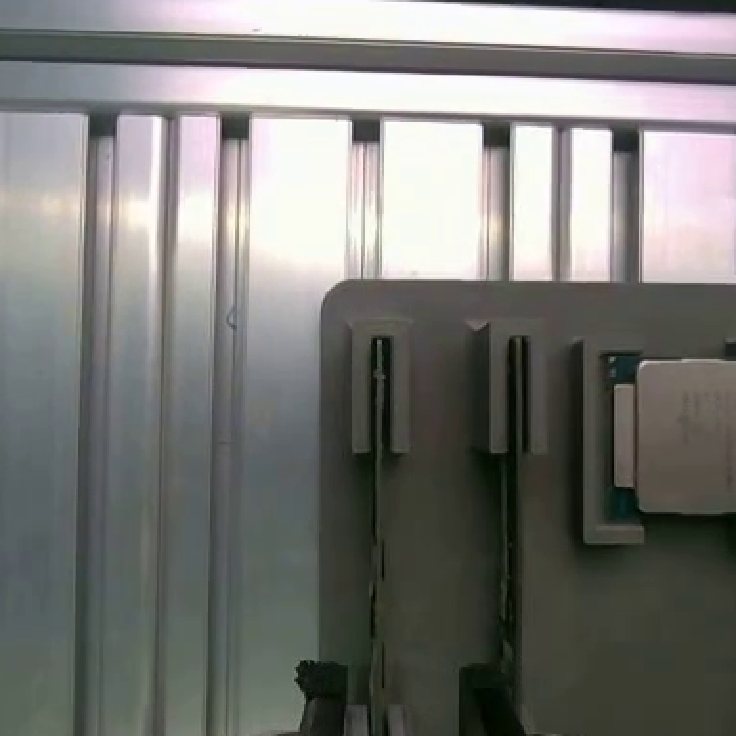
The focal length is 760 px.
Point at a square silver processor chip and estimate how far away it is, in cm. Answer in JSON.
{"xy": [700, 436], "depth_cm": 20.8}
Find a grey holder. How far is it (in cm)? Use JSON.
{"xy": [446, 606], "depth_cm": 21.8}
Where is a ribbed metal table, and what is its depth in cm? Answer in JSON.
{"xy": [44, 475], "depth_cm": 22.3}
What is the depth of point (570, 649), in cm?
21.8
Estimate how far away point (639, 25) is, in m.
0.232
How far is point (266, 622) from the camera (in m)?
0.222
